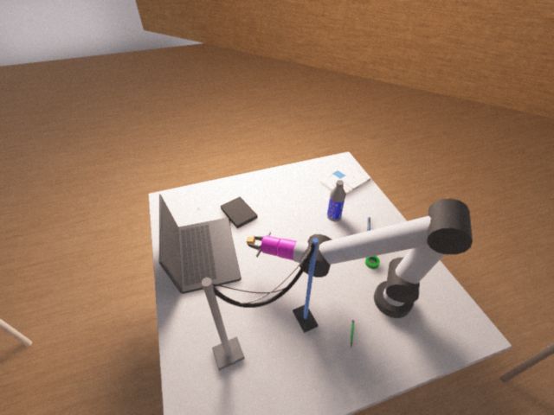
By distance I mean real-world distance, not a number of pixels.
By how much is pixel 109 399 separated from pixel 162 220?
100.0 cm

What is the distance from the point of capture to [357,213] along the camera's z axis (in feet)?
4.40

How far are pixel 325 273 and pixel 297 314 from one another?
6.75 inches

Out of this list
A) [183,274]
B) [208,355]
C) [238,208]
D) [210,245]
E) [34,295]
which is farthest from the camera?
[34,295]

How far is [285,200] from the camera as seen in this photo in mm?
1404

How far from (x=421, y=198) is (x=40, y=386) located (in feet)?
8.39

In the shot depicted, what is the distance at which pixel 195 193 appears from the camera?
1.44 meters

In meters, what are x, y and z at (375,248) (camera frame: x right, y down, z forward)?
(0.265, 0.111, 0.849)

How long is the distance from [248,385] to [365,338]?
0.38 meters

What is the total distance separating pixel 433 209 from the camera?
780mm

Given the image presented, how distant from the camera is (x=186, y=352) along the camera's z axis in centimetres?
94.4

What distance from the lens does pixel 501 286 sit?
184.9 cm

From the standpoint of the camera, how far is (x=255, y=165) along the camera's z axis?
8.757 feet

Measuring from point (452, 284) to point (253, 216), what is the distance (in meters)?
0.78

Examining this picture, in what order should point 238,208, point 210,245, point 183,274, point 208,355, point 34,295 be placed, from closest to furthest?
point 208,355, point 183,274, point 210,245, point 238,208, point 34,295

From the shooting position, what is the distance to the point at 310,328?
3.214 feet

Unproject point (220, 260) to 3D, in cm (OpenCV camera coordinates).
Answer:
(-20.9, 19.7, 116.2)

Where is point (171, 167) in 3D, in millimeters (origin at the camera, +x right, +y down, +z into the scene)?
(-888, -340, 2657)

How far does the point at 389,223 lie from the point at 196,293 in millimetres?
809

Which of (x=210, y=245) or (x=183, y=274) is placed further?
(x=210, y=245)

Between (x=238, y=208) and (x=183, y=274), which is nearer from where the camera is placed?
(x=183, y=274)

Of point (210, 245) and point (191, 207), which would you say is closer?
point (210, 245)

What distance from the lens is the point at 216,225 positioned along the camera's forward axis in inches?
50.57
